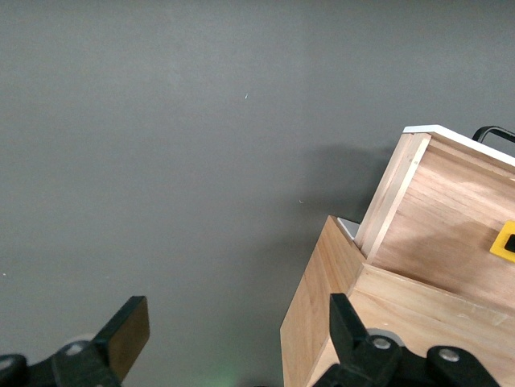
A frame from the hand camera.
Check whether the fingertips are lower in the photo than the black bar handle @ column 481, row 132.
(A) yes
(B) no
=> A
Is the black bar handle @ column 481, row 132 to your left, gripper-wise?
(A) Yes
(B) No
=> B
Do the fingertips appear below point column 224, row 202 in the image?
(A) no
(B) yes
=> B
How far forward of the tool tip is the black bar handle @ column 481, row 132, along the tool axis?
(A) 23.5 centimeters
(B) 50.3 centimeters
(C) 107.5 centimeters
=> A
